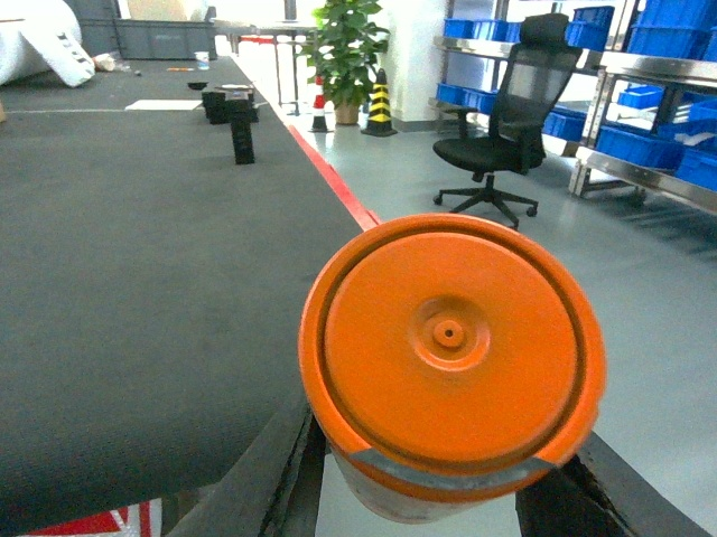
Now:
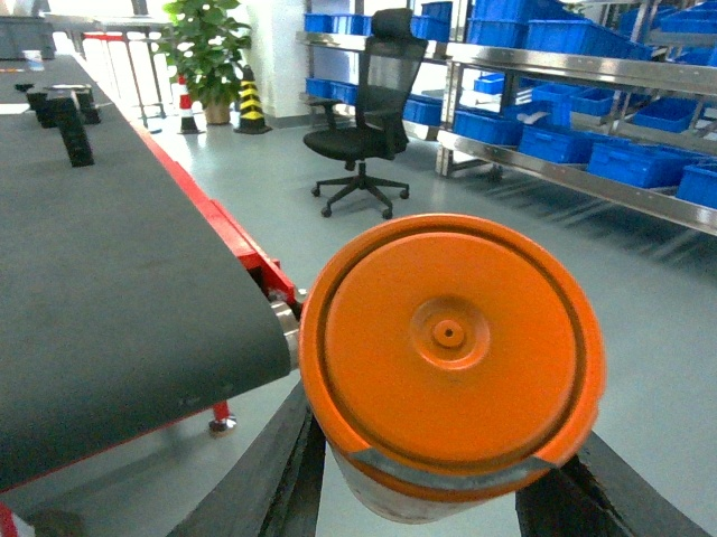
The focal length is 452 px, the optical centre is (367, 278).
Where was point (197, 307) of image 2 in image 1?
hidden
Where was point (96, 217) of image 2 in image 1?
[260, 219]
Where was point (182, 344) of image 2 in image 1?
hidden
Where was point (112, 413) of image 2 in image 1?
hidden
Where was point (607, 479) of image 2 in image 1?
on the gripper
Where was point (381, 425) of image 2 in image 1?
moved
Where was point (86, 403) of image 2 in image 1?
[260, 426]
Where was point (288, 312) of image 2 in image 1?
hidden
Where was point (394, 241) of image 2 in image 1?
moved
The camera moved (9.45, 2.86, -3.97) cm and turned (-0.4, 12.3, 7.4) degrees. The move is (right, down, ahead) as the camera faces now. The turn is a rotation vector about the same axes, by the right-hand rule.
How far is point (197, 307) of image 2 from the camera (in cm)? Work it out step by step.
In image 1: hidden, so can't triangulate
Depth by eye ≈ 50.0 cm
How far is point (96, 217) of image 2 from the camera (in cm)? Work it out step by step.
In image 1: (260, 219)
Lens distortion: small
With the camera's turn undone = (260, 219) rotated by (0.4, -12.3, -7.4) degrees = (143, 233)
Parallax in x = 143 - 96 = 47 px
Pixels from centre = 143 - 367 = -224 px
Depth = (focal length · move right - pixels from centre · move ahead) / parallax = (452 · 9.45 - (-224) · (-3.97)) / 47 = (4271.4 - 889.28) / 47 = 3382.12 / 47 = 72.0 cm
